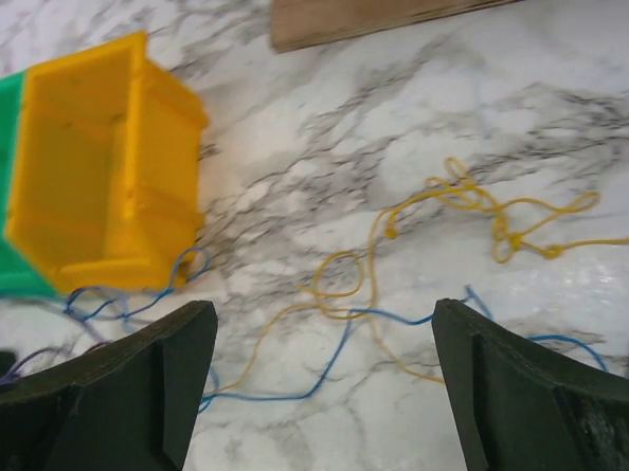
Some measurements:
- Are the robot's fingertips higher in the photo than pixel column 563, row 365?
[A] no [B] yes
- B
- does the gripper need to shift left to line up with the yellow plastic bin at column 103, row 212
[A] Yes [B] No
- A
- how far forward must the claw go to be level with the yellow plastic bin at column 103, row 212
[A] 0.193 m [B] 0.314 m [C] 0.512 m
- A
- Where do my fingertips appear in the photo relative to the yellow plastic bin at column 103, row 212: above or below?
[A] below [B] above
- A
